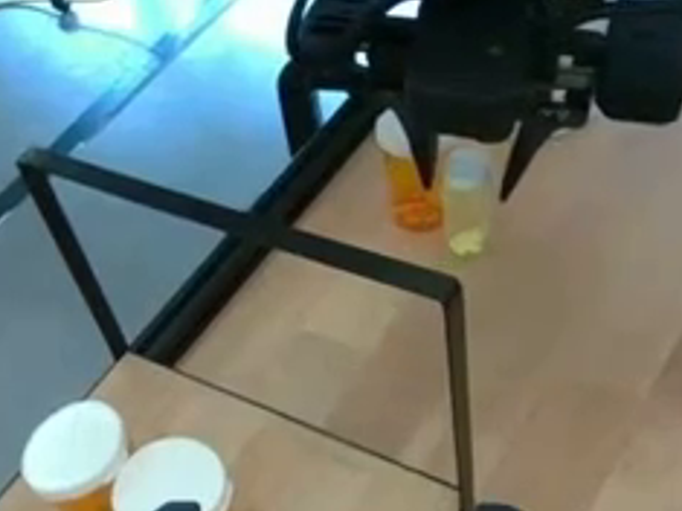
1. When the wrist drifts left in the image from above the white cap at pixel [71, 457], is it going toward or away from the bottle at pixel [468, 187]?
Away from
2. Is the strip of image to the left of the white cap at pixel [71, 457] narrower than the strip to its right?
Yes
